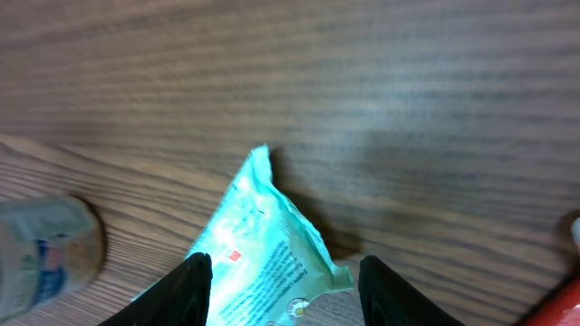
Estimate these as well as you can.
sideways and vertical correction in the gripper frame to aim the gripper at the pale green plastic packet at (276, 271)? Left 5 mm; down 26 mm
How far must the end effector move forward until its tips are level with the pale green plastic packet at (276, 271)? 25 mm
